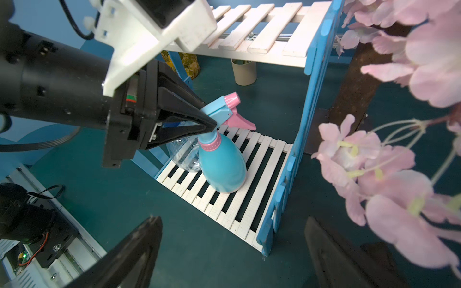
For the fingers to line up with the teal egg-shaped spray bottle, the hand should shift 1.2 cm left.
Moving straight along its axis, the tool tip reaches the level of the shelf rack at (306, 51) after 8.4 cm.
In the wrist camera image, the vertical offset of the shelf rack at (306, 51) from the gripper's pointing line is 8.9 cm up.
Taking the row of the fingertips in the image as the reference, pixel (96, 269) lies below it.
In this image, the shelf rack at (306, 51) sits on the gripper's right.
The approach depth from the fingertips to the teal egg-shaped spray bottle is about 16.4 cm.
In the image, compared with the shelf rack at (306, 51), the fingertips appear lower.
